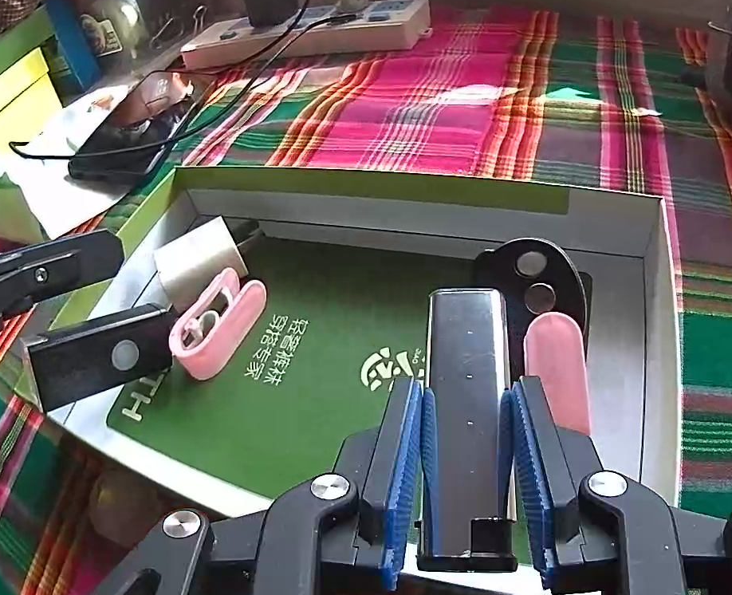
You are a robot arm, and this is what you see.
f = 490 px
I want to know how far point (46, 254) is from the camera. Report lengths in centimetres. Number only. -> 14.8
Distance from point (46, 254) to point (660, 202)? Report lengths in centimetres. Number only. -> 22.6
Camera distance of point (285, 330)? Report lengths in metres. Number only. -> 0.202
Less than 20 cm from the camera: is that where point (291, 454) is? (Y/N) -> Y
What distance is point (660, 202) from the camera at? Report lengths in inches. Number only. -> 6.1
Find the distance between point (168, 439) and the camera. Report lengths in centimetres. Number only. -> 18.0
